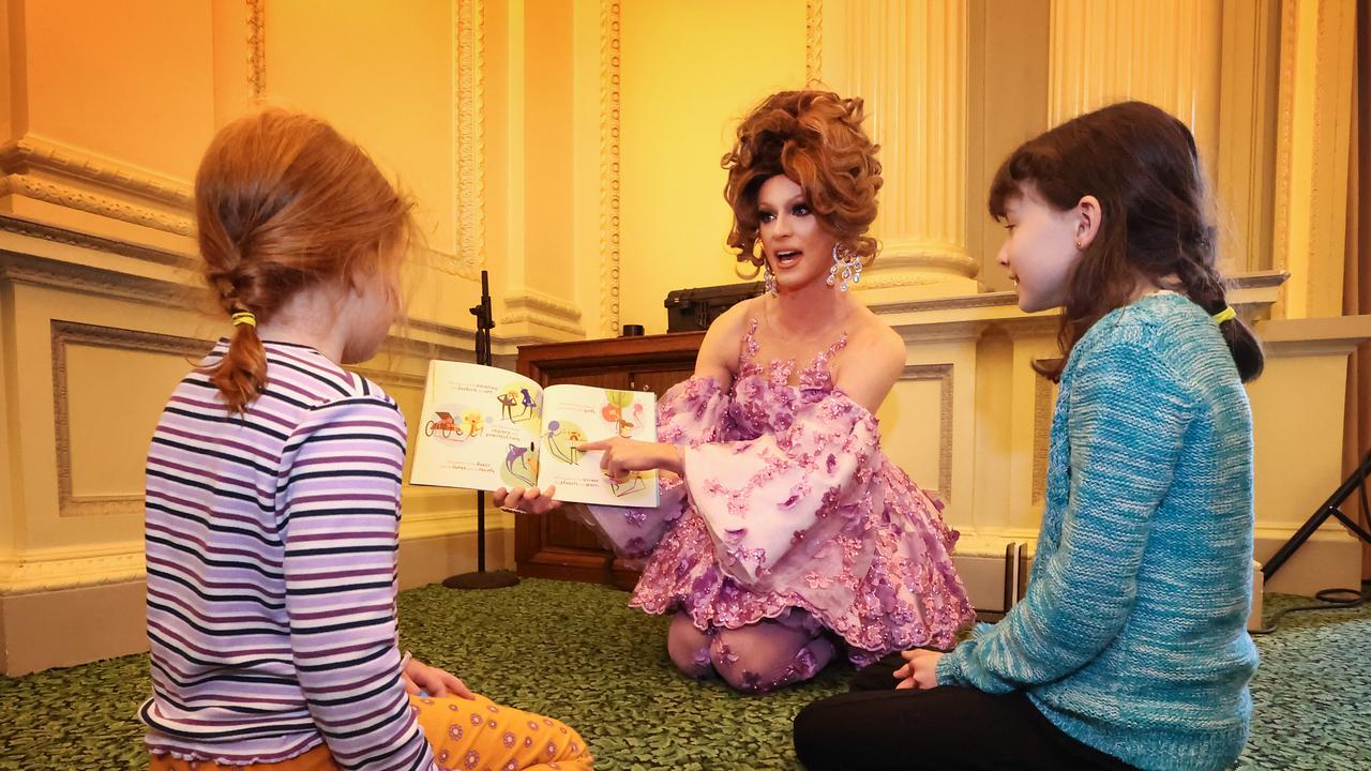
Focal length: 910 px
### Compare the point at x=647, y=74 with the wooden cabinet: which one is closer to the camera?
wooden cabinet

### depth of the pink floral dress
Report lengths in m.
1.64

### I'd like the distance from the camera to the point at x=217, y=517. Report lengths in m.
0.88

### What depth would a depth sensor at the camera report for the open picture book, in m?
1.54

